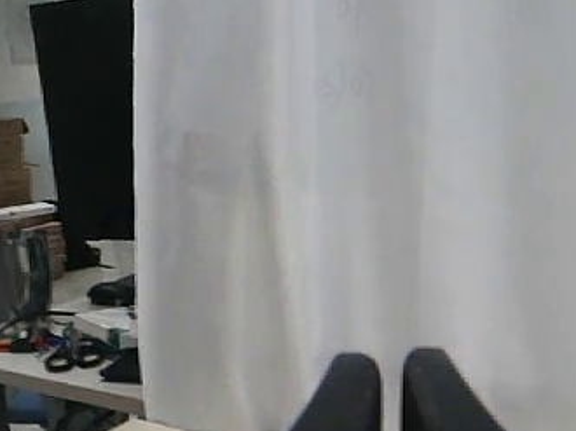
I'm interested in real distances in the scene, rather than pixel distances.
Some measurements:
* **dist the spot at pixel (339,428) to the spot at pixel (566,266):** 27.1 in
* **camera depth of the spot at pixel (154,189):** 37.3 in
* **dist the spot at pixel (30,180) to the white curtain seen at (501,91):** 163.4 in
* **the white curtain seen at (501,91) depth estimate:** 29.0 in
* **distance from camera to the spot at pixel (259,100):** 33.4 in
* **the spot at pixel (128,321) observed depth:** 51.7 in
